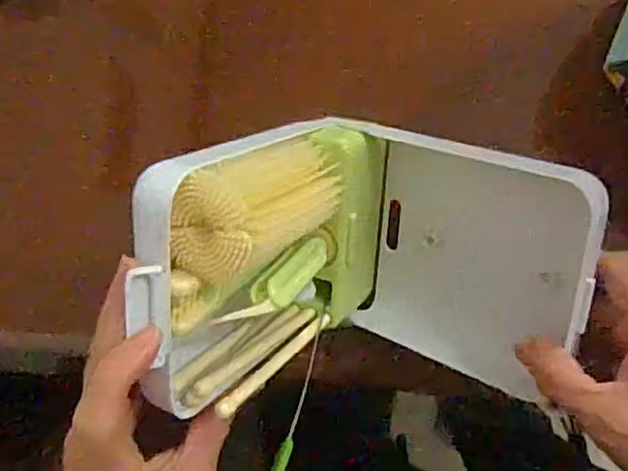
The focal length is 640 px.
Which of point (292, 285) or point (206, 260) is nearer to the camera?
point (206, 260)

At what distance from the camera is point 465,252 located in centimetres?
34.5

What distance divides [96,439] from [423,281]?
7.63 inches

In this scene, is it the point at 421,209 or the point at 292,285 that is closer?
the point at 292,285

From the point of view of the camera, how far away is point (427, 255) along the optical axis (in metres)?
0.363

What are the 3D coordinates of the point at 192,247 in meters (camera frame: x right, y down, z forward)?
(-0.049, 0.005, 0.259)

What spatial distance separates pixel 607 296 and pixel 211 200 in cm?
18.4

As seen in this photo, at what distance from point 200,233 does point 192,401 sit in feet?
0.278

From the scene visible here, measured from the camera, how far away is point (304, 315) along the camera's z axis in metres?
0.353

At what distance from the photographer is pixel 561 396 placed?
28.1 cm

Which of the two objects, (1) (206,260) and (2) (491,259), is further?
(2) (491,259)

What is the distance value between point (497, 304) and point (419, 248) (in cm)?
5.6

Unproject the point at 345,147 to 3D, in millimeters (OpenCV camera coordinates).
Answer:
(16, -45, 324)

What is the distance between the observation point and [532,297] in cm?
31.8

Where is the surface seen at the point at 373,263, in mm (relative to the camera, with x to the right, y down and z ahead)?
(36, 17, 389)

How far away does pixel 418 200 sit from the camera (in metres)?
0.358

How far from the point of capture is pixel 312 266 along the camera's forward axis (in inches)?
12.77

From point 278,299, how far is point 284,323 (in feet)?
0.195

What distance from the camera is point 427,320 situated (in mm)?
367

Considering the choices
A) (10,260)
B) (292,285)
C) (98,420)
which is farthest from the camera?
(10,260)

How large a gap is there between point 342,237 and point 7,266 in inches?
14.31

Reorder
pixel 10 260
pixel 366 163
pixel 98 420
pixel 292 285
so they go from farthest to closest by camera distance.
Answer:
pixel 10 260 > pixel 366 163 > pixel 292 285 > pixel 98 420

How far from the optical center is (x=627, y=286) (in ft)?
0.919
